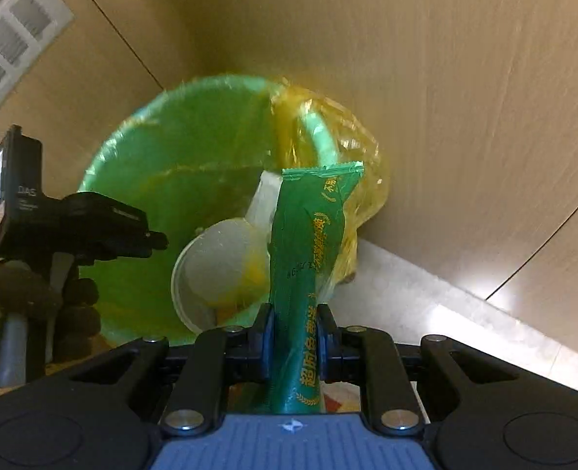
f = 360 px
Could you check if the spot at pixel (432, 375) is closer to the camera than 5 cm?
Nope
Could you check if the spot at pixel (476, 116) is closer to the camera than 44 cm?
Yep
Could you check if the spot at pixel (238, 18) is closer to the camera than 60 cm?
Yep
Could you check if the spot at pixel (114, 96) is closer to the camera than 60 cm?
Yep
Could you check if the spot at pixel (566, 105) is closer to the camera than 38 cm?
Yep
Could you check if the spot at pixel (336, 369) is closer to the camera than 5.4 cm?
Nope
